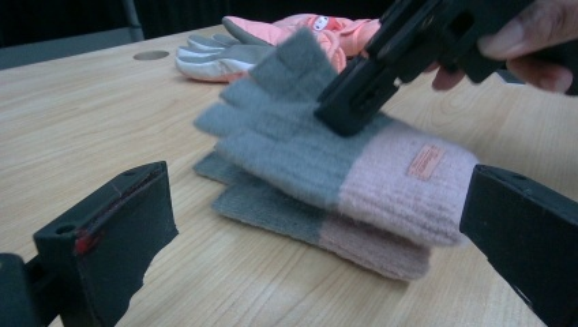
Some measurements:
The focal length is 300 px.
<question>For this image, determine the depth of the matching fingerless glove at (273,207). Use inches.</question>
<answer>6.6 in</answer>
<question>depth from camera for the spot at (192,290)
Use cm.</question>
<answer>13.5 cm</answer>
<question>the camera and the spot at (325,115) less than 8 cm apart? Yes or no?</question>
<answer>no</answer>
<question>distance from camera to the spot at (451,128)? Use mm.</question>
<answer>262 mm</answer>
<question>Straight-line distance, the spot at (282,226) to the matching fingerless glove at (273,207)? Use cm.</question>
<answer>1.4 cm</answer>
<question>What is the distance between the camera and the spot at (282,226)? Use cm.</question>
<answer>15.9 cm</answer>
